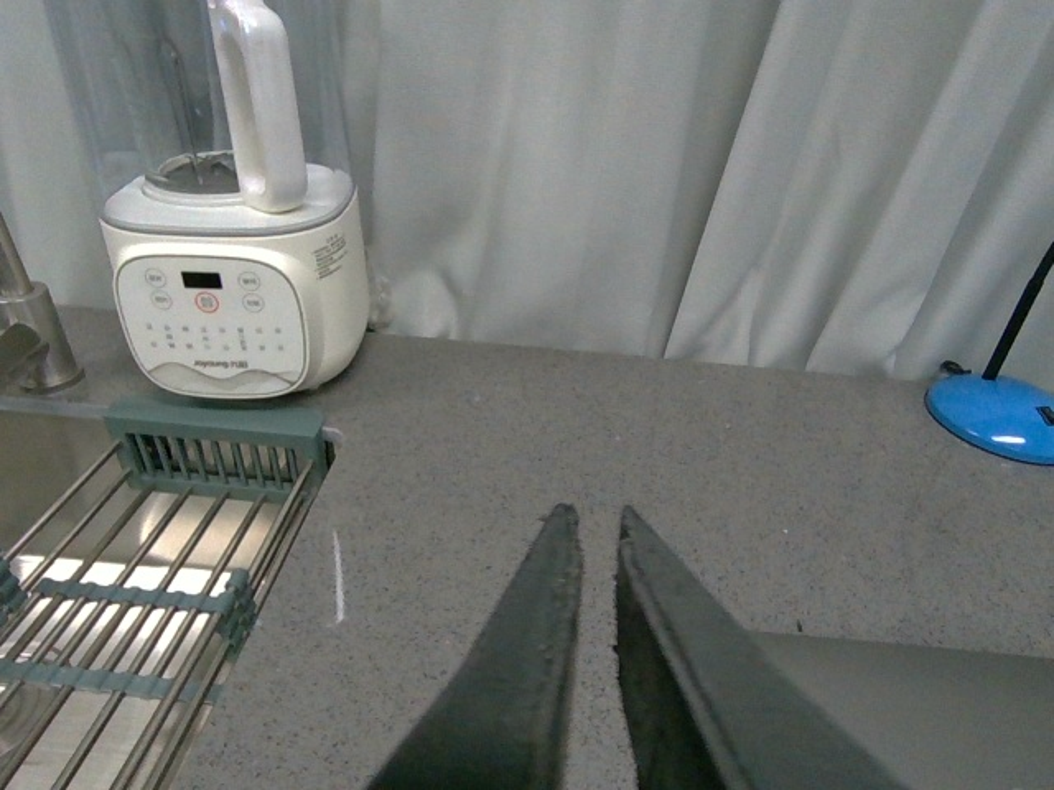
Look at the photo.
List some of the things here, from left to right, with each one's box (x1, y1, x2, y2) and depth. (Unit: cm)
1. metal faucet: [0, 212, 84, 393]; 57.4 cm
2. white curtain: [0, 0, 1054, 377]; 63.5 cm
3. metal sink: [0, 410, 313, 788]; 48.2 cm
4. white blender: [49, 0, 369, 400]; 52.5 cm
5. blue round lamp base: [926, 374, 1054, 466]; 63.6 cm

